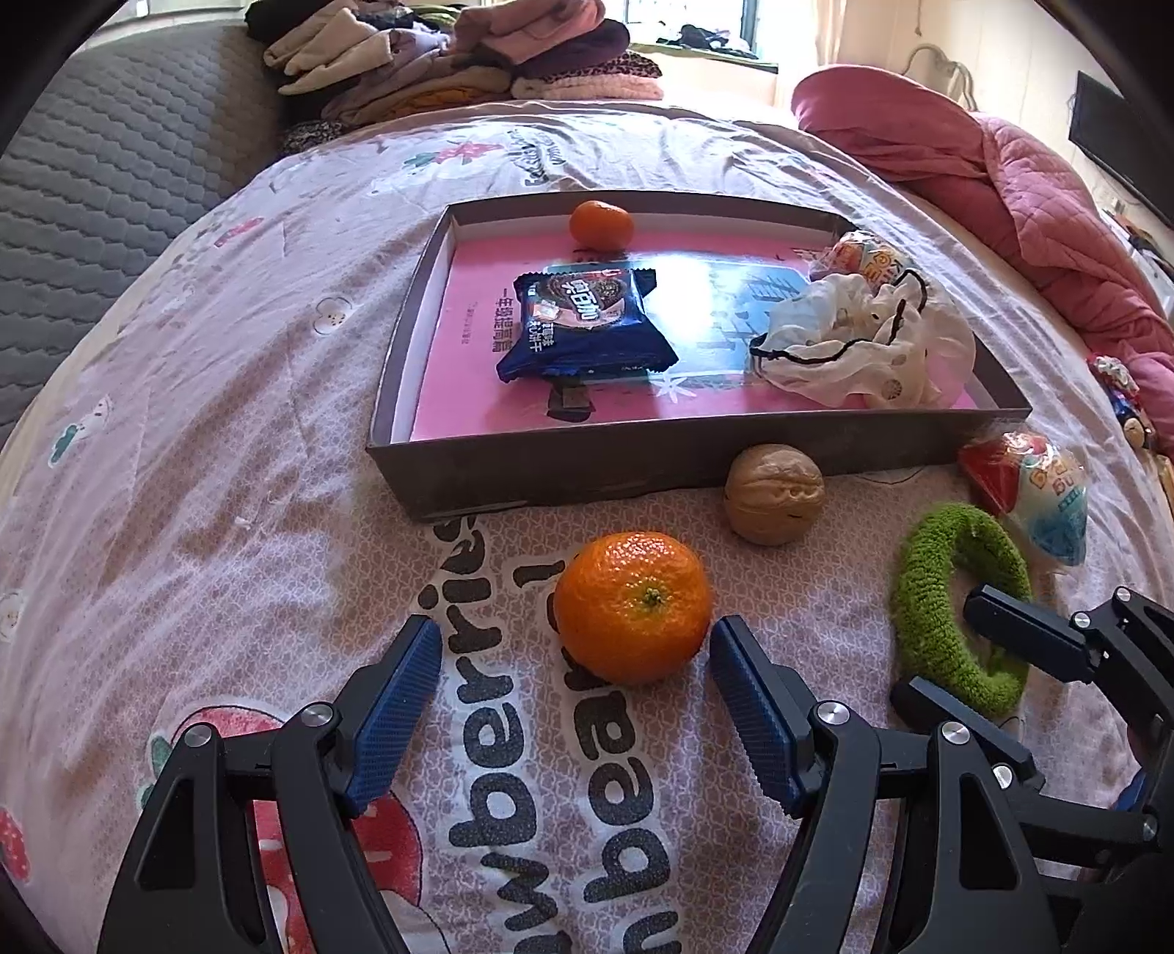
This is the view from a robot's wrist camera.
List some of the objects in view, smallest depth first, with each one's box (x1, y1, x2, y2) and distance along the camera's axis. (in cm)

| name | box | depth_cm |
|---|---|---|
| brown walnut | [724, 444, 825, 545] | 12.3 |
| blue snack packet | [497, 265, 678, 382] | 16.6 |
| wrapped candy | [809, 230, 911, 294] | 18.2 |

